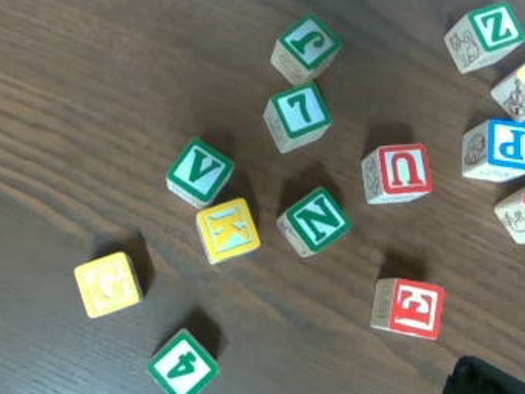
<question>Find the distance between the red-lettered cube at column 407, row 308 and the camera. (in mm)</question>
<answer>283</answer>
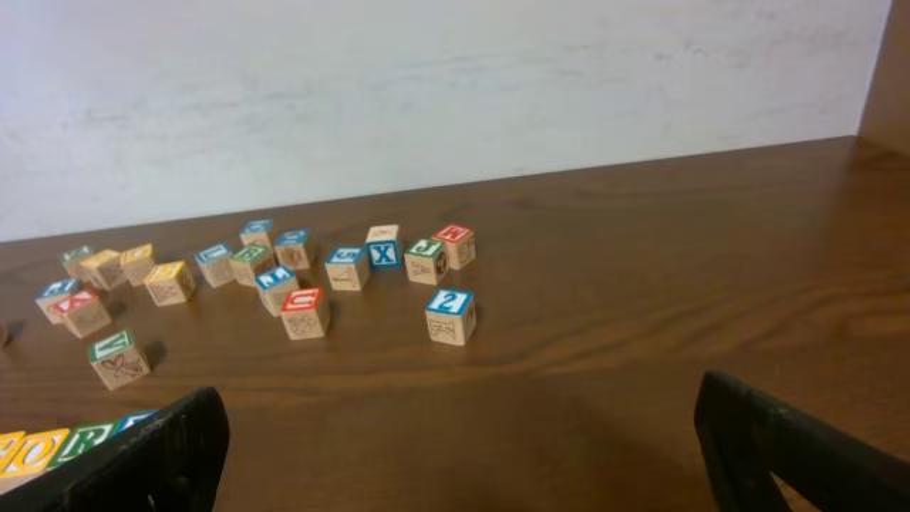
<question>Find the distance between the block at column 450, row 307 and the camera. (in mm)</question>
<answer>344</answer>
